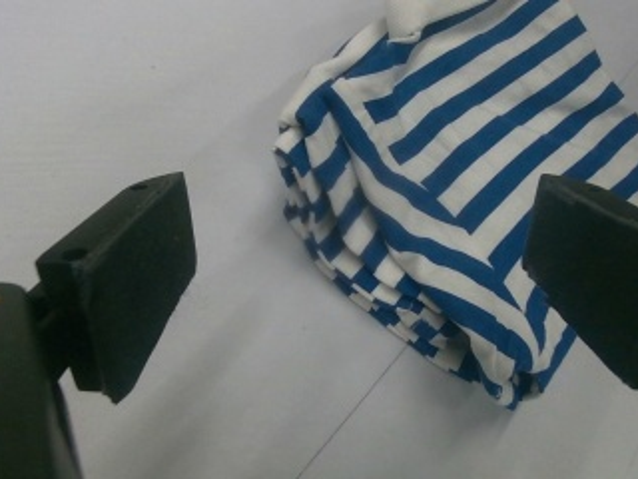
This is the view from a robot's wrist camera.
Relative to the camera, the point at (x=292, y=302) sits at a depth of 16 cm.
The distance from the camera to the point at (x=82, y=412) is 14 cm.
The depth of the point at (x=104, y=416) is 14 cm.
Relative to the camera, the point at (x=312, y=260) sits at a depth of 17 cm.
